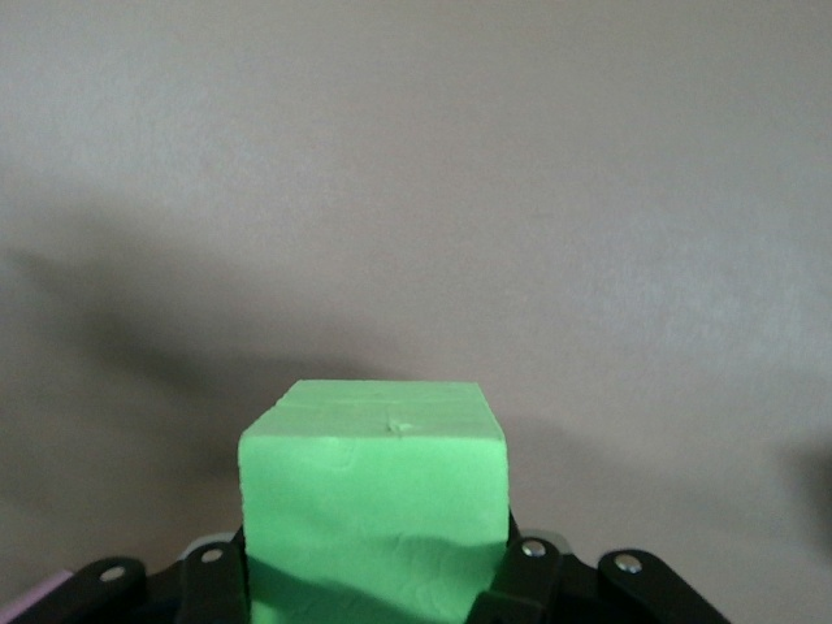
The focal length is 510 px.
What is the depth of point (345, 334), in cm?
25.2
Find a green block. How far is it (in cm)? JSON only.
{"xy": [373, 481], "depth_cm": 10.8}
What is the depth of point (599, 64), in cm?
24.3
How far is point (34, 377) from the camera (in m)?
0.27
